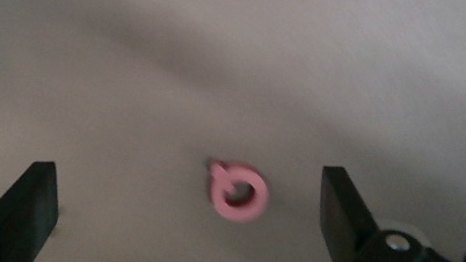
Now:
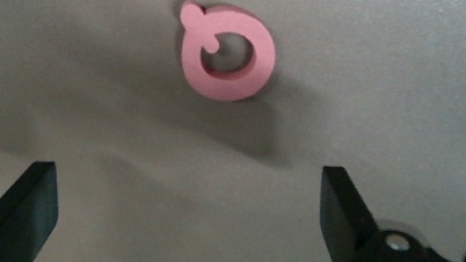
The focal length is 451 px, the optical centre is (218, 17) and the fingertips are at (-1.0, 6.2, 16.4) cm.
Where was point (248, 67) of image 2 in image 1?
[253, 201]
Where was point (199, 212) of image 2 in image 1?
out of view
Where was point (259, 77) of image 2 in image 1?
[261, 205]
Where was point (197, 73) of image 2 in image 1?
[222, 206]
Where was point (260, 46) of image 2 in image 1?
[260, 189]
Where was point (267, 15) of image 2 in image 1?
[266, 167]
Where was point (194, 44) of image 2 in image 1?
[219, 188]
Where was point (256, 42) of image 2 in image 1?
[257, 186]
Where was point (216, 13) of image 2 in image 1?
[232, 168]
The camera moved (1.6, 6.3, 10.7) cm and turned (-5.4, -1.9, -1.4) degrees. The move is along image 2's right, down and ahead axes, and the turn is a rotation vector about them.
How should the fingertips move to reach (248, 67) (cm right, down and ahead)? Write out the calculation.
Same point in image 1: (253, 201)
Lens distortion: small
Without the rotation = (253, 201) rotated by (5.4, 1.9, 1.4) degrees = (263, 155)
Shift in y = 155 − 67 = 88 px
Pixels from centre = 155 − 17 = 138 px
Depth = (focal length × move down − pixels from centre × move ahead) ÷ shift = (451 × 6.3 − 138 × 10.7) ÷ 88 = (2841.3 − 1476.6) ÷ 88 = 1364.7 ÷ 88 = 15.5 cm
Right of the camera = (x − centre x) × depth ÷ focal length = (248 − 218) × 15.5 ÷ 451 = 1.0 cm
Down from the camera = (y − centre y) × depth ÷ focal length = (67 − 17) × 15.5 ÷ 451 = 1.7 cm
Offset = (right, down, depth) − fingertips = (1.0, 1.7, 15.5) − (-1.0, 6.2, 16.4) = (2.0, -4.5, -0.9) cm
Between the fingers? no
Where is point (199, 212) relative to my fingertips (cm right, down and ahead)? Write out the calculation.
Same point in image 1: out of view, so can't triangulate
Depth ≈ 17.8 cm
Right of the camera = (x − centre x) × depth ÷ focal length = (199 − 218) × 17.8 ÷ 451 = -0.7 cm
Down from the camera = (y − centre y) × depth ÷ focal length = (212 − 17) × 17.8 ÷ 451 = 7.7 cm
Offset = (right, down, depth) − fingertips = (-0.7, 7.7, 17.8) − (-1.0, 6.2, 16.4) = (0.3, 1.5, 1.4) cm
Between the fingers? maybe
